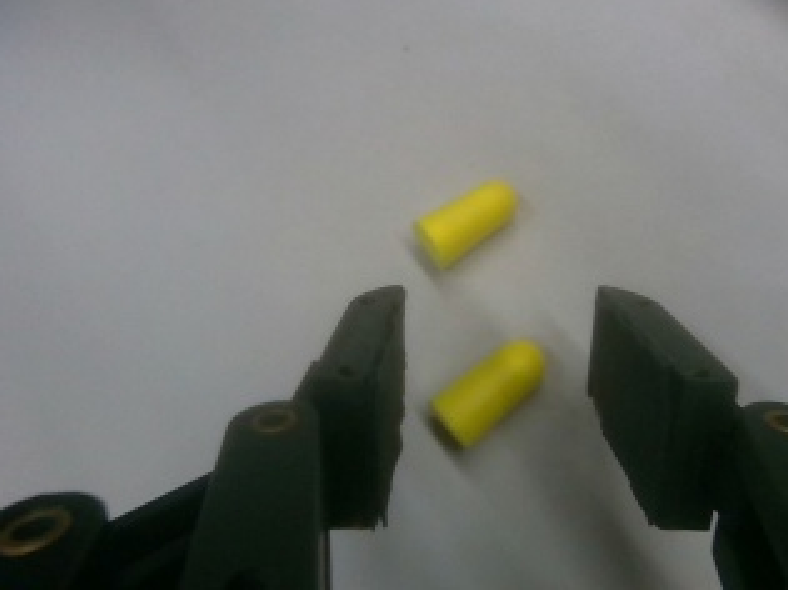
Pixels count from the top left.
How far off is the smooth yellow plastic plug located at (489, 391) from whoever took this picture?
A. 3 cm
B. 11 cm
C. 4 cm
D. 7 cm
B
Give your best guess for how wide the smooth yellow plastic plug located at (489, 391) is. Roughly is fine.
1 cm
